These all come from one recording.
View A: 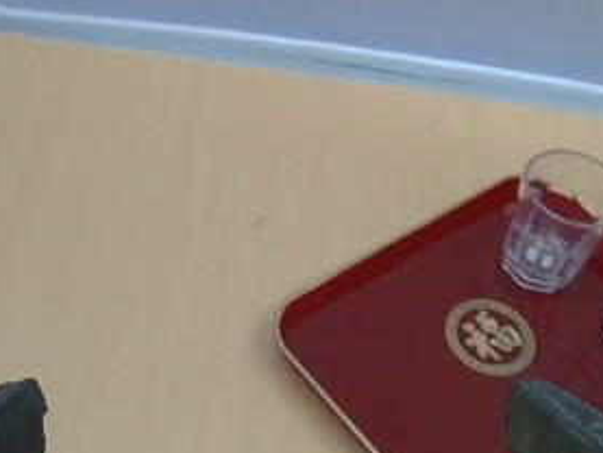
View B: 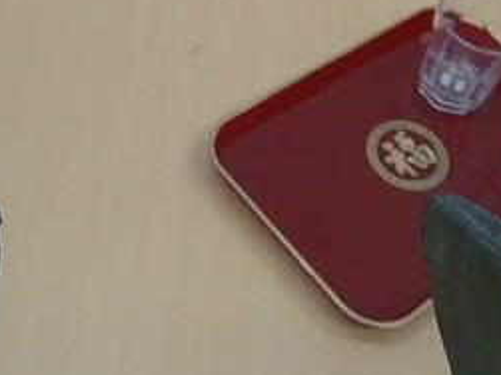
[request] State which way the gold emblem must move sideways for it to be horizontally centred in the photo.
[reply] left
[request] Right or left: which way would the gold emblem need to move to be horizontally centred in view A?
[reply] left
